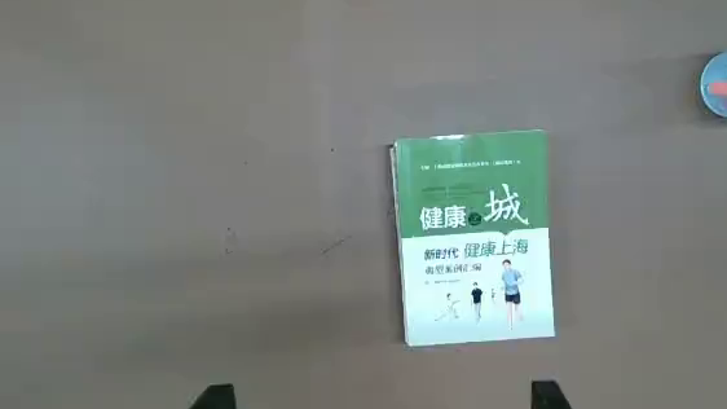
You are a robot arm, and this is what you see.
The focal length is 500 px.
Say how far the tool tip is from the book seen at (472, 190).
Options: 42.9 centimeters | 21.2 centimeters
42.9 centimeters
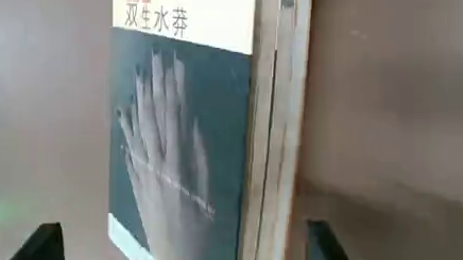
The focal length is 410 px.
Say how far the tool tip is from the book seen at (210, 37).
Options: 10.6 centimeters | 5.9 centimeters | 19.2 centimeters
10.6 centimeters
